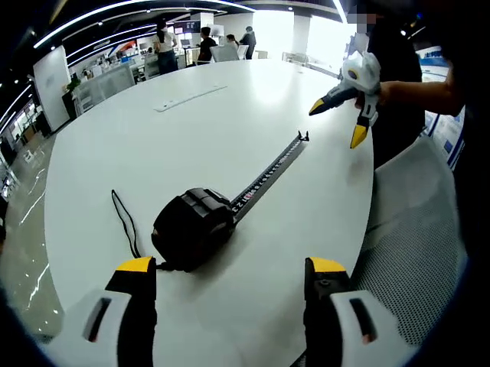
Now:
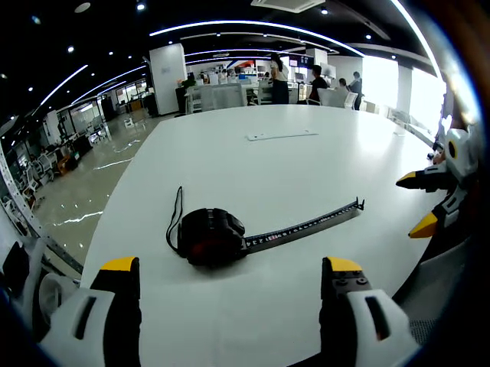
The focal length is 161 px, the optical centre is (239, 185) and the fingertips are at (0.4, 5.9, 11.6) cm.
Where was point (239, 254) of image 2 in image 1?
[231, 231]
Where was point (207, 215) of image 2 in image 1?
[186, 203]
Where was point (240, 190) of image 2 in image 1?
[180, 165]
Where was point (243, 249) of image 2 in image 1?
[234, 222]
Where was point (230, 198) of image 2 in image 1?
[177, 178]
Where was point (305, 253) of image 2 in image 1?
[283, 201]
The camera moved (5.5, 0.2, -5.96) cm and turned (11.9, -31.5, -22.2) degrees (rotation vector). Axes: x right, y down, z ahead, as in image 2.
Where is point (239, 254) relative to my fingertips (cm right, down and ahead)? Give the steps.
Same point in image 1: (231, 231)
Lens distortion: small
Corrected for the turn = (231, 231) rotated by (-11.9, 31.5, 22.2) degrees = (299, 288)
Disparity in x = 299 - 239 = 60 px
Pixels from centre = 299 - 239 = 60 px
Depth = (focal length * move right - pixels from centre * move ahead) / disparity = (161 * 5.5 - 60 * (-5.96)) / 60 = (885.5 - (-357.6)) / 60 = 1243.1 / 60 = 20.7 cm
Right of the camera ≈ 0.0 cm
Down from the camera ≈ 9.6 cm
Offset = (right, down, depth) - fingertips = (0.0, 9.6, 20.7) - (0.4, 5.9, 11.6) = (-0.4, 3.7, 9.1) cm
Between the fingers? no
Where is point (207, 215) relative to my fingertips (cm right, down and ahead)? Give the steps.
Same point in image 1: (186, 203)
Lens distortion: small
Corrected for the turn = (186, 203) rotated by (-11.9, 31.5, 22.2) degrees = (265, 232)
Disparity in x = 265 - 207 = 58 px
Pixels from centre = 265 - 239 = 26 px
Depth = (focal length * move right - pixels from centre * move ahead) / disparity = (161 * 5.5 - 26 * (-5.96)) / 58 = (885.5 - (-154.96)) / 58 = 1040.46 / 58 = 17.9 cm
Right of the camera ≈ -3.7 cm
Down from the camera ≈ 3.4 cm
Offset = (right, down, depth) - fingertips = (-3.7, 3.4, 17.9) - (0.4, 5.9, 11.6) = (-4.1, -2.5, 6.3) cm
Between the fingers? no
